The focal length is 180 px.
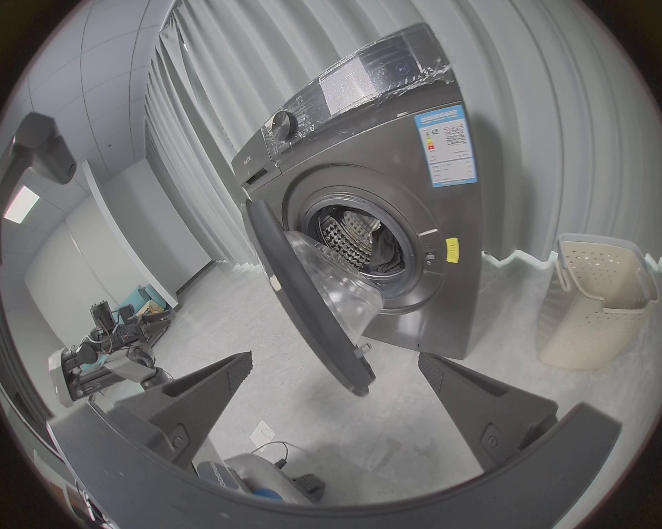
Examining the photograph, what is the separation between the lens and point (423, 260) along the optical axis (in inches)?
13.81

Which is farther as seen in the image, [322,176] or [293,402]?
[293,402]

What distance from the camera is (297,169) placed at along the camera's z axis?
1.186ft

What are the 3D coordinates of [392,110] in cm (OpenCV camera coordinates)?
(8.6, -21.9, 19.7)

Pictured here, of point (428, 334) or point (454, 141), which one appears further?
point (428, 334)

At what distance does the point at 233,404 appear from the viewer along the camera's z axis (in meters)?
0.70

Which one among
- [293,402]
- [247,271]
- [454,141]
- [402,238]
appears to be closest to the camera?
[454,141]

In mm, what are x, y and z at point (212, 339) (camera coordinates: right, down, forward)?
(-1013, 637, 1277)

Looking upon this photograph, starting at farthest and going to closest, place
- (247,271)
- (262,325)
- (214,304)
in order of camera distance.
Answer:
(247,271) > (214,304) > (262,325)

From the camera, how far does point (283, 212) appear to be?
1.622ft

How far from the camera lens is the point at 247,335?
3.733 feet

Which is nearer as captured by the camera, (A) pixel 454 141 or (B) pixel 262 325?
(A) pixel 454 141

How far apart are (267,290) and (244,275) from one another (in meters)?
0.81

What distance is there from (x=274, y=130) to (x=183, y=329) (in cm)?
239.4

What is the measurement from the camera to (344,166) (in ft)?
1.00

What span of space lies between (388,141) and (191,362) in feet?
6.04

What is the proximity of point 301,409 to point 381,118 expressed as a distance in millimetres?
912

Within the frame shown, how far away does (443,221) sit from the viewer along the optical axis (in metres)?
0.27

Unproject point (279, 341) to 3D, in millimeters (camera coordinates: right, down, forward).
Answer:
(-305, 451, 974)

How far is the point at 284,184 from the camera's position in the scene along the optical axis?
1.354 feet

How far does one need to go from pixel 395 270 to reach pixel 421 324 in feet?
0.59

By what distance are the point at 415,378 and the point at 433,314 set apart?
297 mm

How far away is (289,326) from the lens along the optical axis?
3.410 feet
